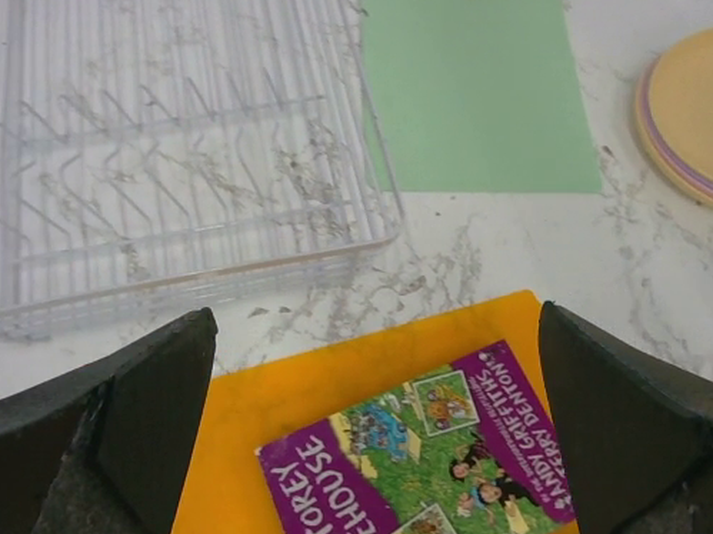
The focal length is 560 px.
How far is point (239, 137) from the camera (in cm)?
50.4
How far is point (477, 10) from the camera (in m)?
0.593
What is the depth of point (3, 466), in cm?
6.7
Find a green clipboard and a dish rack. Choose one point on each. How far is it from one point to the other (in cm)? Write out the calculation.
Green clipboard: at (469, 64), depth ≈ 56.1 cm
Dish rack: at (155, 143), depth ≈ 49.5 cm
Gap across the image ≈ 30.3 cm
Depth gap = 56.1 − 49.5 = 6.6 cm
Total distance = √(gap across the image² + depth gap²) = √(30.3² + 6.6²) = 31.0 cm
